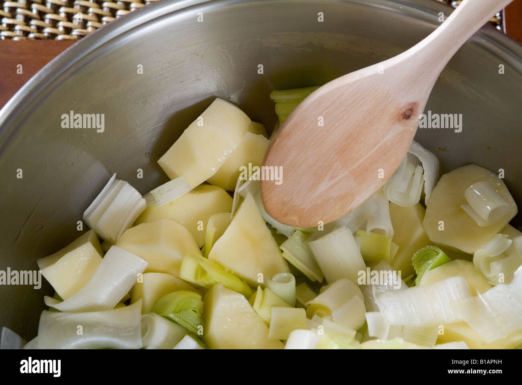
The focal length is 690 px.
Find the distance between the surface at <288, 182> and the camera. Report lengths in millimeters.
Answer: About 392 mm.
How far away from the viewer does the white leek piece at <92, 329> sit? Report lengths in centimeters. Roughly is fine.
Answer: About 36 cm.
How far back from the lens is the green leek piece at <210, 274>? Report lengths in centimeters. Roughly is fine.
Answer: About 38 cm.
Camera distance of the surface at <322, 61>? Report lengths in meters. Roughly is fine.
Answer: About 0.40 m.
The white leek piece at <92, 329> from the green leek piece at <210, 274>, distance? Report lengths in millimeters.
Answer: About 69 mm.
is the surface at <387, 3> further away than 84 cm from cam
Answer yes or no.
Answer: No.
